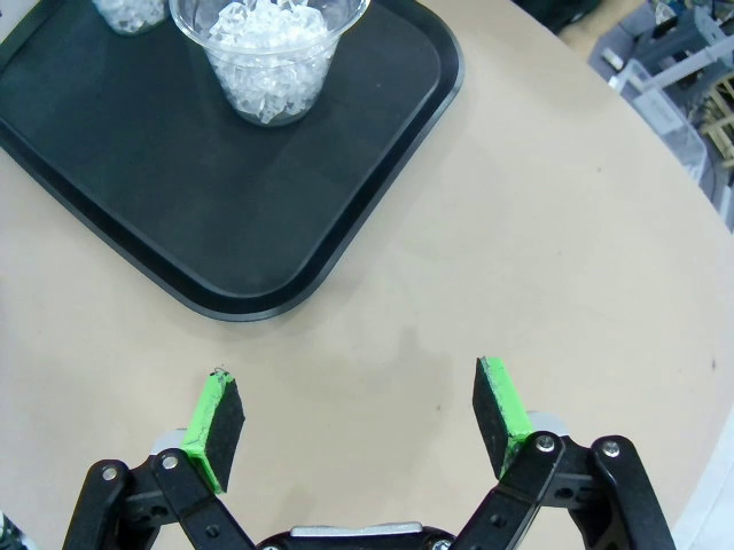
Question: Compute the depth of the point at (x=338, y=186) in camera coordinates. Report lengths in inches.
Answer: That's 9.8 in.

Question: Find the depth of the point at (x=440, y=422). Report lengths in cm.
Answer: Roughly 25.3 cm from the viewpoint.

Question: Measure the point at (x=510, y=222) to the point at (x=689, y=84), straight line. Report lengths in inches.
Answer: Somewhere around 67.5 in.

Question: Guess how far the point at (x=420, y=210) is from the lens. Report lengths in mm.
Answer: It's about 260 mm away.

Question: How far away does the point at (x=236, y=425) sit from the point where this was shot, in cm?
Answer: 12.7 cm from the camera.

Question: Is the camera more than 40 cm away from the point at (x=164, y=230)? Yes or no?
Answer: no

